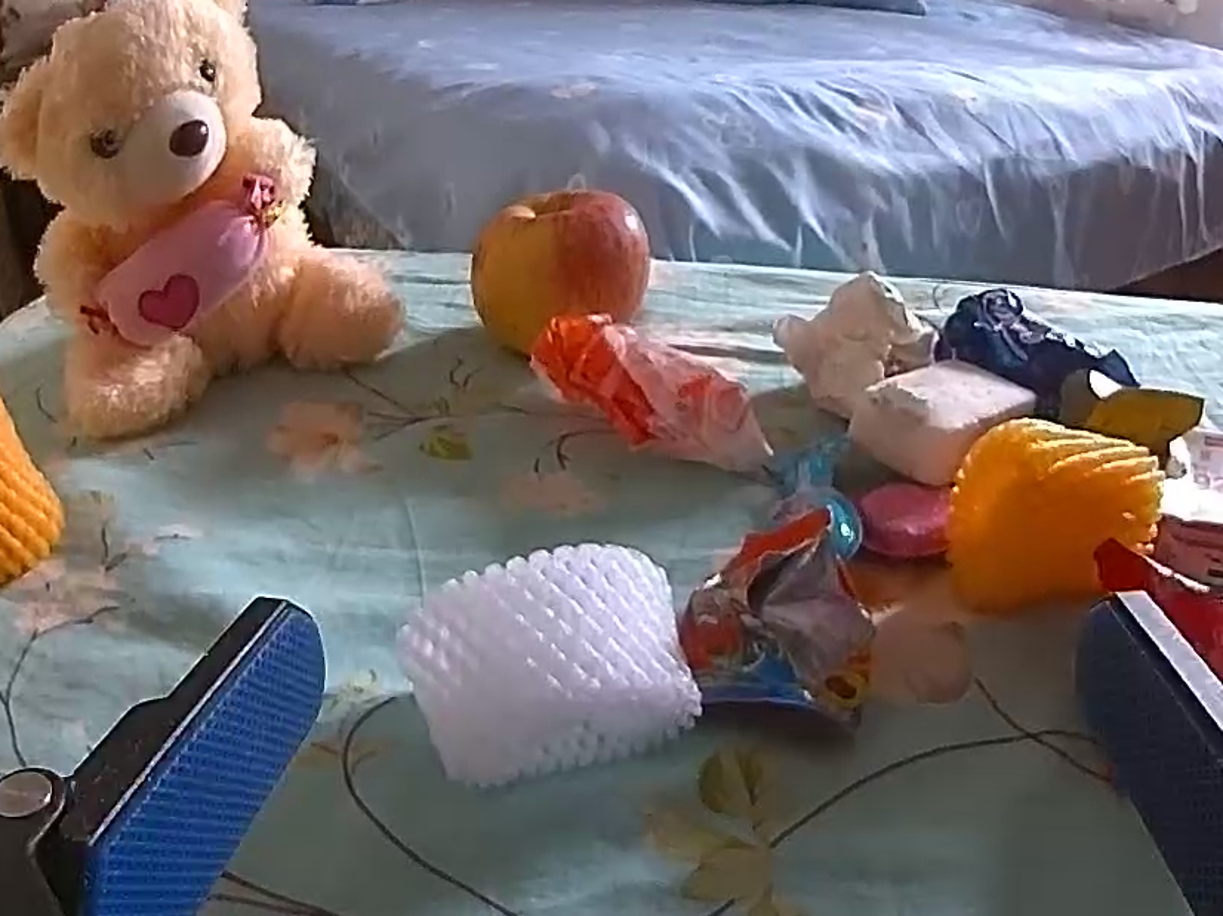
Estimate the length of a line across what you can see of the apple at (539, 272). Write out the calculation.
Real size ≈ 9.5 cm
Opposite edges: (472, 297), (646, 233)
Apparent size = √((646 − 472)² + (297 − 233)²) = 185 px
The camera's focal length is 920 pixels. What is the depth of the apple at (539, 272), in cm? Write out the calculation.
Depth = focal length × real size ÷ apparent size = 920 × 9.5 ÷ 185 = 47.2 cm
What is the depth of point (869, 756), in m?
0.253
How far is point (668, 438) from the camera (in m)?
0.387
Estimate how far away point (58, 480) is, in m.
0.346
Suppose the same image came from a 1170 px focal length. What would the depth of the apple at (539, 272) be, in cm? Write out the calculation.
Depth = focal length × real size ÷ apparent size = 1170 × 9.5 ÷ 185 = 60.1 cm
